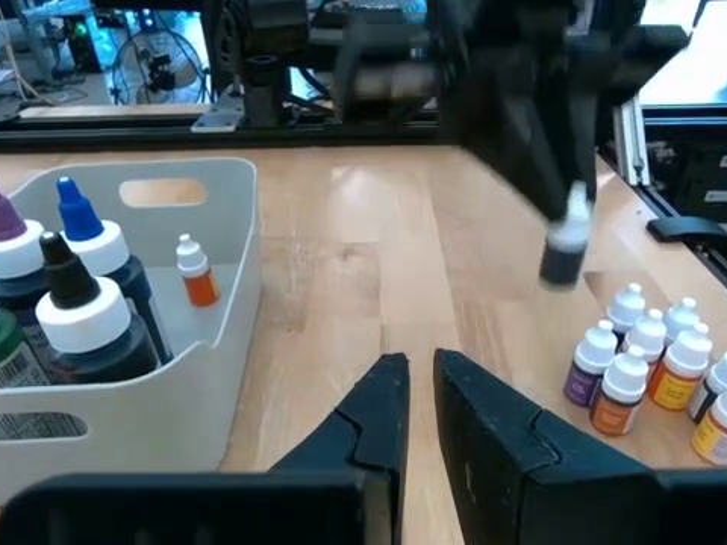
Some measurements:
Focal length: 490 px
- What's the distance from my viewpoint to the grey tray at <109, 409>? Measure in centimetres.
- 16.7 centimetres
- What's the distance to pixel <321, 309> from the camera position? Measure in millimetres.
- 317 millimetres
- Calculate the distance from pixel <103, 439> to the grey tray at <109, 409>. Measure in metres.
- 0.018 metres
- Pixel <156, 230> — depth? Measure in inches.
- 13.3 inches
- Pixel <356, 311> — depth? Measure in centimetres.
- 31.6 centimetres
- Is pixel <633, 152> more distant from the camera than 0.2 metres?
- yep
